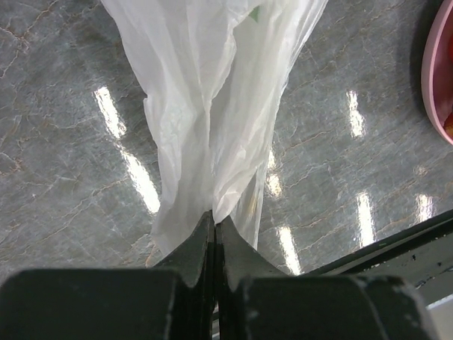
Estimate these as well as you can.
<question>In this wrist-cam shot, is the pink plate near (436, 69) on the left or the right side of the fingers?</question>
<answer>Right, as far as I can tell.</answer>
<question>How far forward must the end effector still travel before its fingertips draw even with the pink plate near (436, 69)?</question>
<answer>Looks like 16.7 cm.</answer>
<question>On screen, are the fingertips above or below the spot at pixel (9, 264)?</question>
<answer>In the image, the fingertips are above the spot at pixel (9, 264).</answer>
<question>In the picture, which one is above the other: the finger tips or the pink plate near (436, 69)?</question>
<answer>In the picture, the pink plate near (436, 69) is above the finger tips.</answer>
